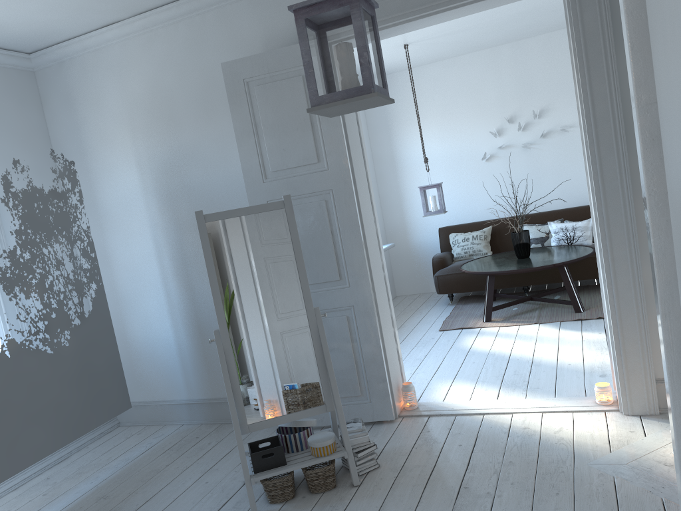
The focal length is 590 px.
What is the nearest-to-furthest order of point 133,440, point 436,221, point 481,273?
point 133,440 < point 481,273 < point 436,221

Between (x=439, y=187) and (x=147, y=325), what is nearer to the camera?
(x=147, y=325)

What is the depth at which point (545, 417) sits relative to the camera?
335 cm

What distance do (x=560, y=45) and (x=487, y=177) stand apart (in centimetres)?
164

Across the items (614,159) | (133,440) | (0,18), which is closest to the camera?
(614,159)

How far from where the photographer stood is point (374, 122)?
752 cm

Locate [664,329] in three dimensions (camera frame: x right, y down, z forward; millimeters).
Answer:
(321, 62, 585)

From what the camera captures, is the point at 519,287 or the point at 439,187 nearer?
the point at 439,187

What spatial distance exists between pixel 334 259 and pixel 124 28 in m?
2.07

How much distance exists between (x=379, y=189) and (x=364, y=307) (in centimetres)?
427

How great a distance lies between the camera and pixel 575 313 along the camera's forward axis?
540 cm

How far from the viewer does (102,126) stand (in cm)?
418

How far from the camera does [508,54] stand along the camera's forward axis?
682 centimetres

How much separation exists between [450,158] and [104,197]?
4358mm

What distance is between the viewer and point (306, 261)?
3621mm

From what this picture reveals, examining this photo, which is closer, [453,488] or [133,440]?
[453,488]

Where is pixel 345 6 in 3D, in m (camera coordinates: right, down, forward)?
(0.01, -0.76, 1.73)

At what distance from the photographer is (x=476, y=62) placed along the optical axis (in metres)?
6.96

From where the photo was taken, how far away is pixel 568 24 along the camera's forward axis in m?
3.13

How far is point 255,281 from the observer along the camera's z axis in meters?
2.99

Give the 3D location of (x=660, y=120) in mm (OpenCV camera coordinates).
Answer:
(271, -124, 501)

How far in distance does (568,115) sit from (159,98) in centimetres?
473

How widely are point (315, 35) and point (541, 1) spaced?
14.1 feet
